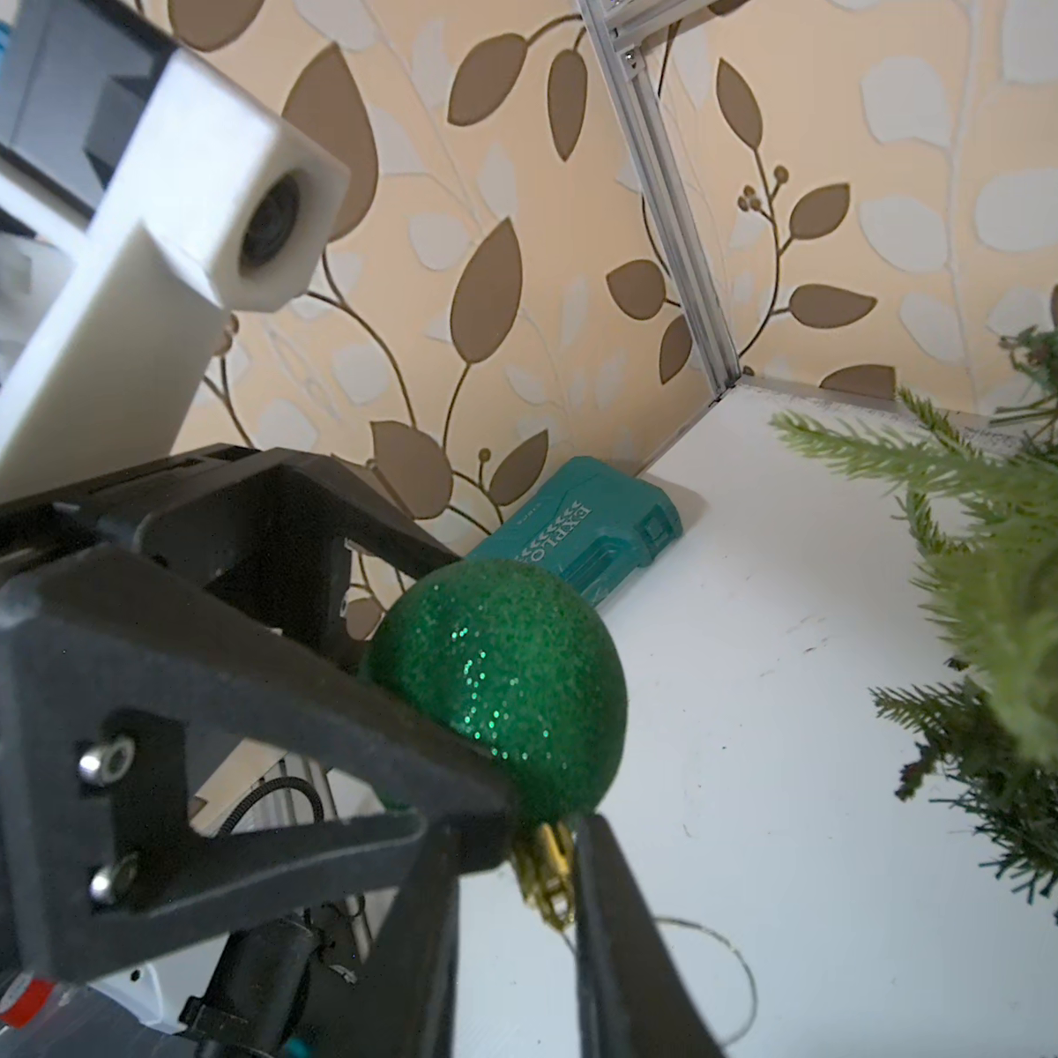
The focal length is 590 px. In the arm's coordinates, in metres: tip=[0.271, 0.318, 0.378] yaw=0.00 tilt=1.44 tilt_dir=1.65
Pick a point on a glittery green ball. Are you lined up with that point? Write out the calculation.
Glittery green ball: pixel (500, 682)
Going straight down, the gripper lands: below the image
Error right in the image ≈ 0.002 m
Error up in the image ≈ 0.029 m
Image right, in the arm's axes = (cos(yaw), sin(yaw)) = (cos(0.00), sin(0.00)) = (1.000, 0.000)
Image up, in the arm's axes = (-sin(yaw), cos(yaw)) = (0.000, 1.000)
Move = error right × image right + error up × image up = 0.002 × (1.000, 0.000) + 0.029 × (0.000, 1.000) = (0.002, 0.029) m
New position = tip + move = (0.271, 0.318) + (0.002, 0.029) = (0.273, 0.347) m
Distance to move = √(0.002² + 0.029²) = 0.029 m
Lined up (within 0.02 m)? 0.029 ≥ 0.02, so no
